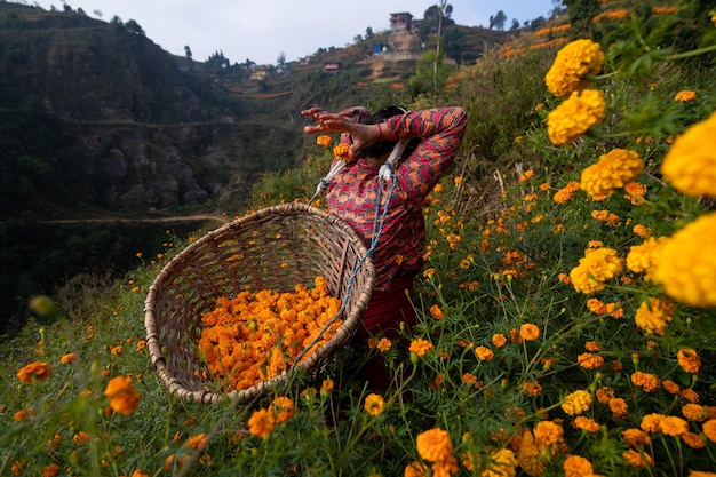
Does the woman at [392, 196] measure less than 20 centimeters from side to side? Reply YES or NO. NO
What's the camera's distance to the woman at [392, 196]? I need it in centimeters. The woman at [392, 196] is at a depth of 177.5 centimeters.
